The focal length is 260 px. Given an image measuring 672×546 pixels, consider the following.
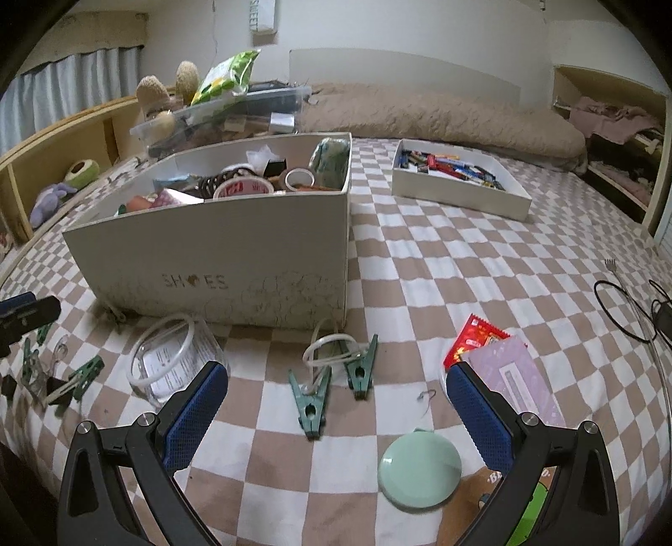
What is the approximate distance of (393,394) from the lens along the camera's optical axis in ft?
0.539

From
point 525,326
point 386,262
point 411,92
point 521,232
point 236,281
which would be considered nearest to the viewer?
point 236,281

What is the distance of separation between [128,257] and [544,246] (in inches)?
20.98

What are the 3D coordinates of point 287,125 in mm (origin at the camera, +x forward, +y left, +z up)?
(410, 96, 305)

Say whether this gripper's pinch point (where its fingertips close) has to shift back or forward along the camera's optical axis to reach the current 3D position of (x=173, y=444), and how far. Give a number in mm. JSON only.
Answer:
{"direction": "back", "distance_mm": 72}

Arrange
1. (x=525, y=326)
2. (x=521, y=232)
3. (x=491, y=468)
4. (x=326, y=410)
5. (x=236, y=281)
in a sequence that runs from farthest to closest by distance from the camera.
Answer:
(x=521, y=232) → (x=525, y=326) → (x=236, y=281) → (x=326, y=410) → (x=491, y=468)

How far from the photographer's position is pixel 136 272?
0.176 metres

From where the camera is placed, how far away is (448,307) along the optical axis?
0.737 ft

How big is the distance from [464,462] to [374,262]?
0.212 m

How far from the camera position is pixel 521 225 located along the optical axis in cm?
36.5

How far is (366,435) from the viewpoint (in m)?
0.142

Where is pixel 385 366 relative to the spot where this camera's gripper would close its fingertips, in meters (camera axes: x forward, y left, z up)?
(0.053, -0.033, -0.021)

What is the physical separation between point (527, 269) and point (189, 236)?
1.197 feet

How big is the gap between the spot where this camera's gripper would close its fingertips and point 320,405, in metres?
0.044

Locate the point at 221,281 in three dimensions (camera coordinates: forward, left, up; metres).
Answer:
(0.178, 0.086, 0.005)

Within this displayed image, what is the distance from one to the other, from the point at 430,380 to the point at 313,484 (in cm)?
10.7

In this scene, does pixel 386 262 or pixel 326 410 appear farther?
pixel 386 262

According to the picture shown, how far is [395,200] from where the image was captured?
411 millimetres

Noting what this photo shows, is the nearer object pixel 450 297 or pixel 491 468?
pixel 491 468

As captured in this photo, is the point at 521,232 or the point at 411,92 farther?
the point at 411,92

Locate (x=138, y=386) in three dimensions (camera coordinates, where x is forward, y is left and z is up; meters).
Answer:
(0.154, 0.164, -0.080)

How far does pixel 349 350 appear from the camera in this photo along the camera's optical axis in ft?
0.616

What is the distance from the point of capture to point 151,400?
5.59 inches

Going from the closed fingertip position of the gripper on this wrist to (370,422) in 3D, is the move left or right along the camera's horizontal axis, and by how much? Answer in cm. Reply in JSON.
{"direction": "right", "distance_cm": 1.9}

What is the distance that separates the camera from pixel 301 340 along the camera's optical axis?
20.2 cm

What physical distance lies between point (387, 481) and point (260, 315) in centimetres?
15.2

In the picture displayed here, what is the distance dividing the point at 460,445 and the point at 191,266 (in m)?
0.224
